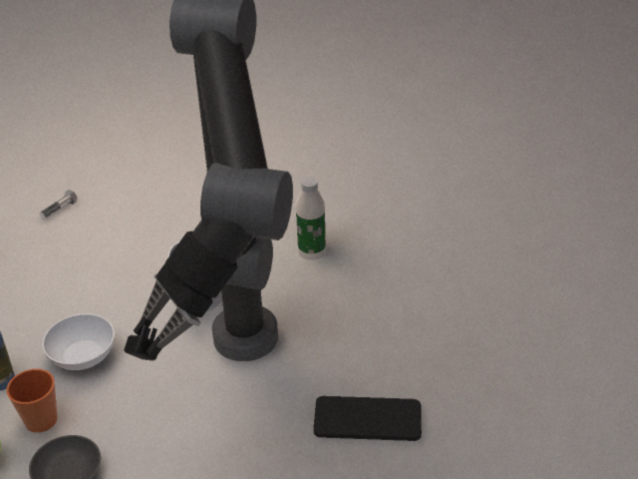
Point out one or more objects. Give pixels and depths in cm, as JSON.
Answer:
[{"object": "bolt", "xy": [60, 204], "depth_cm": 187.9}, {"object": "charger", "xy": [141, 343], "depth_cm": 115.1}]

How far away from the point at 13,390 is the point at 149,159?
708mm

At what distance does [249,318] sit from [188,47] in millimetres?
482

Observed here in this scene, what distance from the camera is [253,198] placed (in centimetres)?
110.5

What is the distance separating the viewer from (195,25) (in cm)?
120.8

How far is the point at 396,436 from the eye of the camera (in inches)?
56.14

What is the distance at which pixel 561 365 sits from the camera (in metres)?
1.538

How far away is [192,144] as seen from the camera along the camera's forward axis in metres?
2.062

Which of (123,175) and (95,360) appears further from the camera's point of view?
(123,175)

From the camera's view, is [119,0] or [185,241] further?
[119,0]

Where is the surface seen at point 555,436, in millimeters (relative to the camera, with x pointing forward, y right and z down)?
(1429, 350, 291)

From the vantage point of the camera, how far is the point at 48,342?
156.7 centimetres

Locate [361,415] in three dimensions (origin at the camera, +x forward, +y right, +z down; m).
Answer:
(1.458, 0.064, 0.265)

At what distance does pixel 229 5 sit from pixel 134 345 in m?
0.434

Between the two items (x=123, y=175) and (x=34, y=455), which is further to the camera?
(x=123, y=175)

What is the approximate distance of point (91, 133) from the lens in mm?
2106

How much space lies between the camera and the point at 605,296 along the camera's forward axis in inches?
65.34

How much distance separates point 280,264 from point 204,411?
14.10 inches
